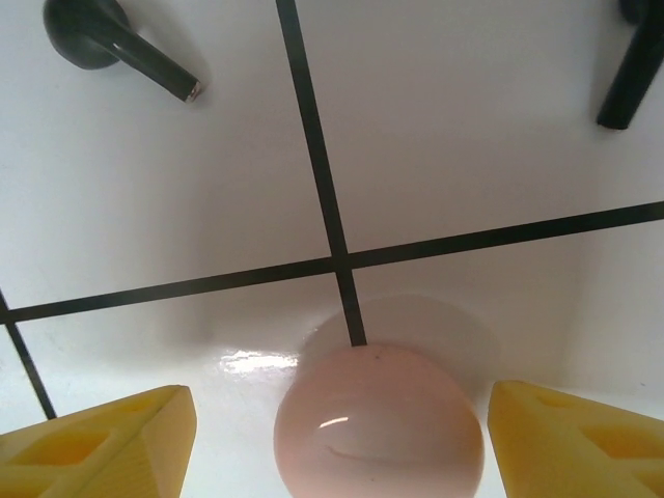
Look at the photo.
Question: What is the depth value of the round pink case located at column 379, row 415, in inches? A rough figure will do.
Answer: 4

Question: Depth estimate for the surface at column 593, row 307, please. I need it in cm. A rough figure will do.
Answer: 9

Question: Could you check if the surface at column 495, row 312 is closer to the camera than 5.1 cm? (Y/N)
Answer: N.

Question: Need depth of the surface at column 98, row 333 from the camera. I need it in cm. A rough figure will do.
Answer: 11

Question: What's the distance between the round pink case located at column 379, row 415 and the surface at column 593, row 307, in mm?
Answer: 55

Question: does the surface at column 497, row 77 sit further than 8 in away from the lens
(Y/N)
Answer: N.

